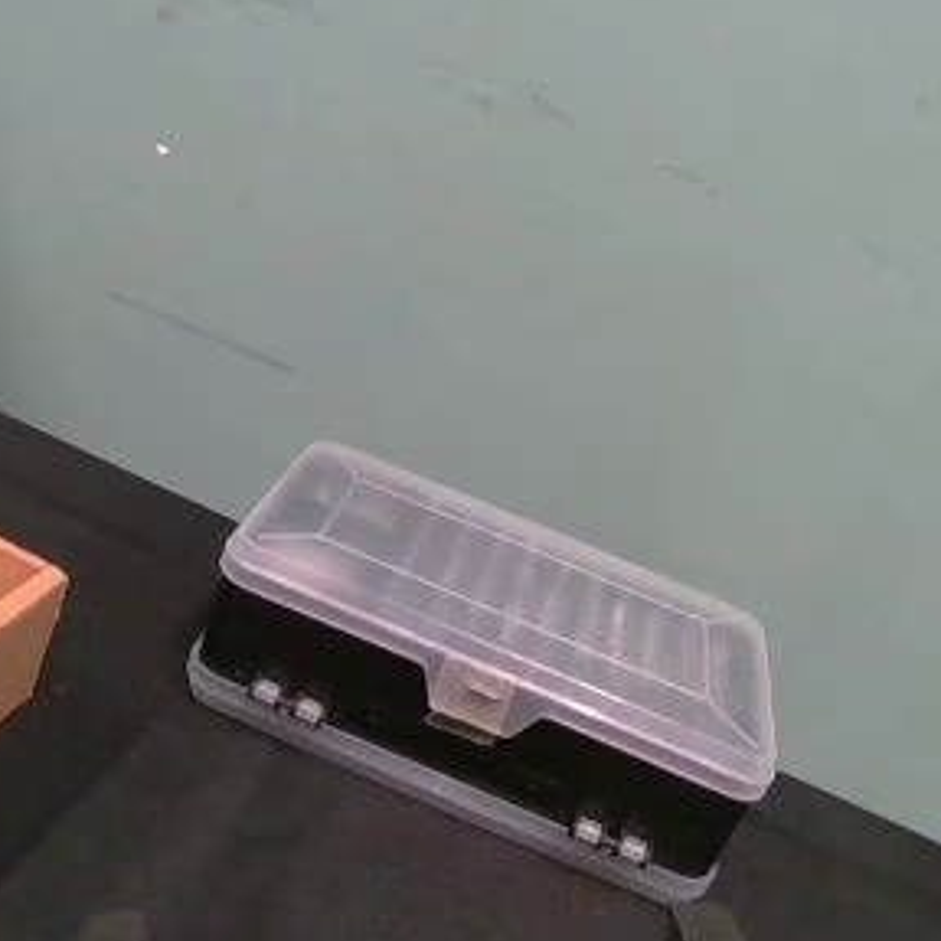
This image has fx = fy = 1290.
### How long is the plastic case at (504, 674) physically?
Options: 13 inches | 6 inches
6 inches

